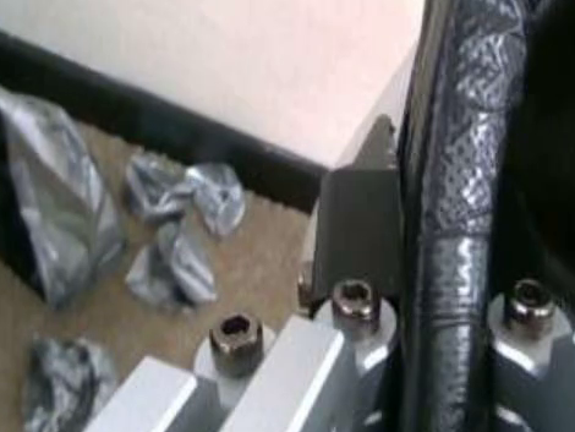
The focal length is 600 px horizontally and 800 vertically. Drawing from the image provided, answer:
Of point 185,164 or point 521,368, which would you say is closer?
point 521,368

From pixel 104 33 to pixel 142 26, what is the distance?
0.109 feet

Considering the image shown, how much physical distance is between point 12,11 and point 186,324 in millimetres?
233

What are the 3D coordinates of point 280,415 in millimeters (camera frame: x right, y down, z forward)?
(-1, 19, 81)

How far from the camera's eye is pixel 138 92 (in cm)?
53.3

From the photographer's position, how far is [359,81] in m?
0.505

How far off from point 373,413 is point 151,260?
44.0 cm

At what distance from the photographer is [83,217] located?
428mm

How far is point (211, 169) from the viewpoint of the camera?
573 millimetres

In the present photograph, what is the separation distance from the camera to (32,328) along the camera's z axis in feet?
1.530

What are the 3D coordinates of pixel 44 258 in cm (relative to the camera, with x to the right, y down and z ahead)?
(-16.0, 2.0, 42.1)

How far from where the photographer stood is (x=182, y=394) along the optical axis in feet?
0.287

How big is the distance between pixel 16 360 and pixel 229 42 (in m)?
0.235

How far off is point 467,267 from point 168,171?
489 millimetres

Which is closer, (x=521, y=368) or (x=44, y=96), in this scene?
(x=521, y=368)

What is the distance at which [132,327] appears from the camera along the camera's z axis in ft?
1.628

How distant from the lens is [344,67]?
497 millimetres

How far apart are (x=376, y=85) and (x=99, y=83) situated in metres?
0.237

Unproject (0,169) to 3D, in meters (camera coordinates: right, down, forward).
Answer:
(-0.199, -0.026, 0.439)

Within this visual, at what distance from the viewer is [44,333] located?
1.539ft
